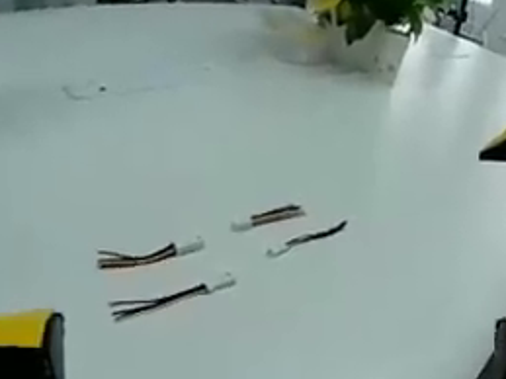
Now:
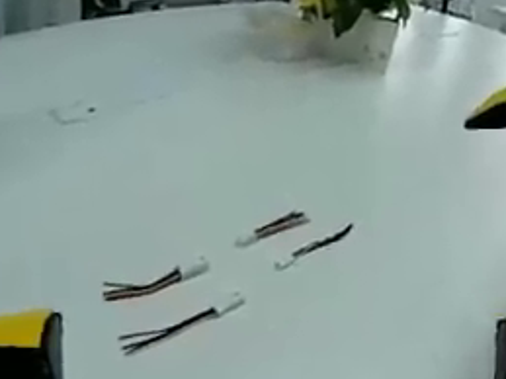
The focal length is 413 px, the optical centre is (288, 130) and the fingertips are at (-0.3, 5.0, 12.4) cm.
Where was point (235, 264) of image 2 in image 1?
[230, 246]
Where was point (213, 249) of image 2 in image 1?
[210, 230]
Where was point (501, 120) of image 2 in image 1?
out of view
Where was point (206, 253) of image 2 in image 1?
[203, 233]
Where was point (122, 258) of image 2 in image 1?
[118, 230]
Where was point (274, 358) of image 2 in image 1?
[261, 339]
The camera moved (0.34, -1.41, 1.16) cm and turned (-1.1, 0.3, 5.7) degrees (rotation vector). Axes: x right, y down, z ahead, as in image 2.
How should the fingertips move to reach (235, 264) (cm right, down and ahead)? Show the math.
Same point in image 1: (230, 246)
Lens distortion: too large to triangulate
Depth by eye: about 33.8 cm
Right of the camera: about -4.5 cm
Down from the camera: about 11.5 cm
Offset = (right, down, depth) - fingertips = (-4.5, 11.5, 33.8) - (-0.3, 5.0, 12.4) = (-4.2, 6.5, 21.4) cm
Between the fingers? no
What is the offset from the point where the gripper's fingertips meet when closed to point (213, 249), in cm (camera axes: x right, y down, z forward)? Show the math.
Same point in image 1: (210, 230)
Lens distortion: small
Corrected for the turn = (210, 230) rotated by (1.1, -0.3, -5.7) degrees = (218, 229)
Shift in y = 229 - 249 = -20 px
Pixels from centre = 229 - 130 = 99 px
Depth = (focal length * move down - pixels from centre * move ahead) / shift = (413 * (-1.41) - 99 * 1.16) / (-20) = (-582.33 - 114.84) / (-20) = -697.17 / (-20) = 34.9 cm
Right of the camera: about -6.6 cm
Down from the camera: about 10.4 cm
Offset = (right, down, depth) - fingertips = (-6.6, 10.4, 34.9) - (-0.3, 5.0, 12.4) = (-6.3, 5.4, 22.5) cm
Between the fingers? no
